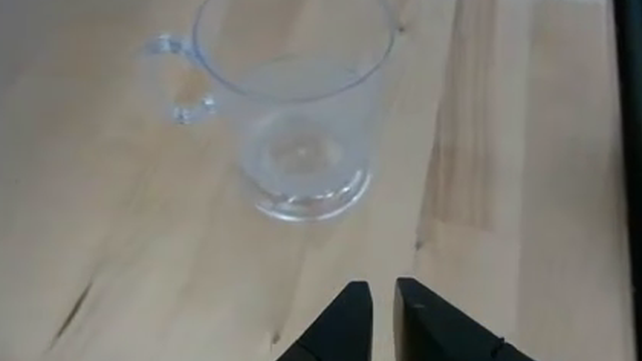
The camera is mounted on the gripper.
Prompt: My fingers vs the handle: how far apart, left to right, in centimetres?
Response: 10.7 centimeters left

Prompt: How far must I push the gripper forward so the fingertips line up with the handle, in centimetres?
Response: 21.8 centimeters

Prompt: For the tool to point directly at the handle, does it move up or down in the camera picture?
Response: up

